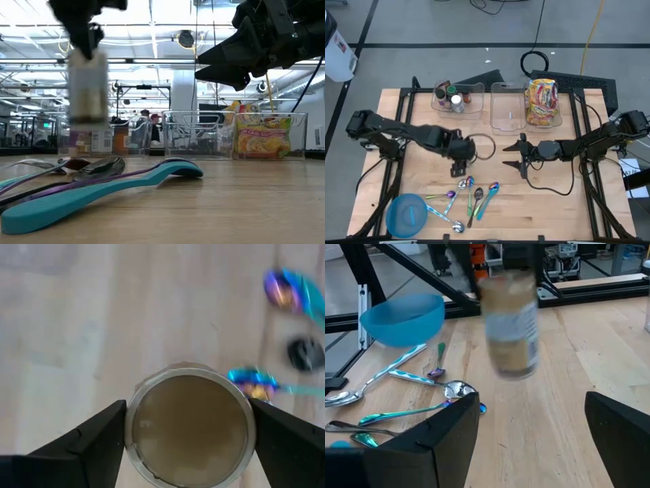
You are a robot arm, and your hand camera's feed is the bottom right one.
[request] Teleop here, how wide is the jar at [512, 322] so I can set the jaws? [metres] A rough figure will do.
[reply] around 0.06 metres
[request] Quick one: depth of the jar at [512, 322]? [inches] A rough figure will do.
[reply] around 9 inches
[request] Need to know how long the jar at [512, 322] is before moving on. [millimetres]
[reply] around 117 millimetres
